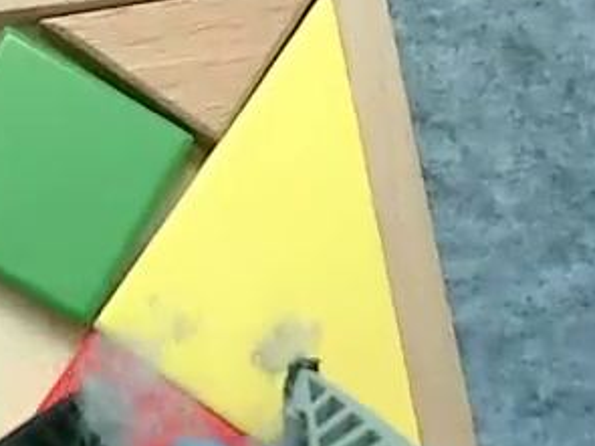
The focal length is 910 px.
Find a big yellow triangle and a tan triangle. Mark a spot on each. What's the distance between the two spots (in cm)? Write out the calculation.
Big yellow triangle: pixel (277, 253), depth ≈ 14.6 cm
Tan triangle: pixel (196, 41), depth ≈ 14.9 cm
Gap in the image plane ≈ 3.7 cm
Depth gap = 14.9 - 14.6 = 0.3 cm
Distance = sqrt(gap in the image plane^2 + depth gap^2) = sqrt(3.7^2 + 0.3^2) = 3.7 cm
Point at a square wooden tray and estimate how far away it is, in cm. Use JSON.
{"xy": [408, 192], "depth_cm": 15.1}
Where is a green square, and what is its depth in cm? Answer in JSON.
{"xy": [45, 164], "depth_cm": 14.3}
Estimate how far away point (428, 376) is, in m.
0.148
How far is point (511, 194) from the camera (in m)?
0.163
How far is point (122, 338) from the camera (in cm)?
14.1
